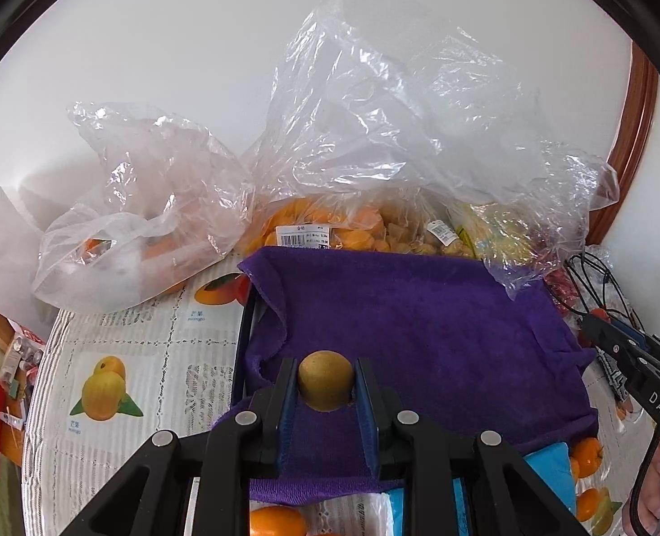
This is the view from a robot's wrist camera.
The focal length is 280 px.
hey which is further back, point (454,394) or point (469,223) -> Point (469,223)
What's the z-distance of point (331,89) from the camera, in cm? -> 12.8 cm
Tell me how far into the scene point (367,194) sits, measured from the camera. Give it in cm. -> 23.5 cm
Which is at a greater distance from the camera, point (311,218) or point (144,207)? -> Point (311,218)
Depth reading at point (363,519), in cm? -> 13.0 cm
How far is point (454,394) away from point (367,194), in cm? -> 18.9 cm
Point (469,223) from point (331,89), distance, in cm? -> 20.5 cm
